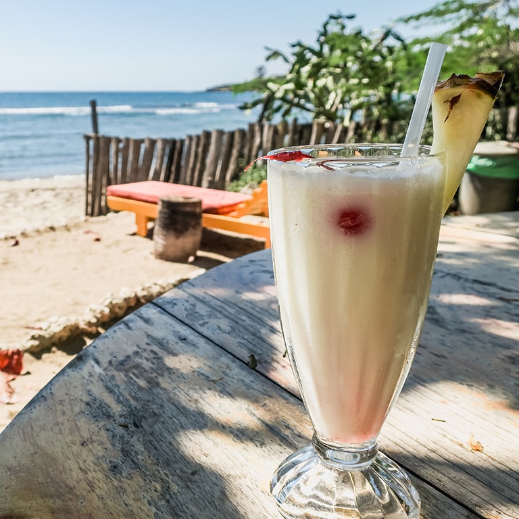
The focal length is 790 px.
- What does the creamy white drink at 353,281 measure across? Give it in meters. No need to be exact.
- About 0.08 m across.
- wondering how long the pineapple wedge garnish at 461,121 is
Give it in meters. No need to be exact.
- That's around 0.07 m.
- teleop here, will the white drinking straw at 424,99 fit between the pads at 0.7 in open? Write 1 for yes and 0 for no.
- 1
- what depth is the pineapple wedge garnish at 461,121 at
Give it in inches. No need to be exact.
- 15 in.
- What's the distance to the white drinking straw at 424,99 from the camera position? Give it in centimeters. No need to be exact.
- It's roughly 39 cm from the lens.
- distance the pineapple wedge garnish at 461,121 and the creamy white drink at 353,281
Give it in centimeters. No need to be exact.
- That's roughly 10 cm.
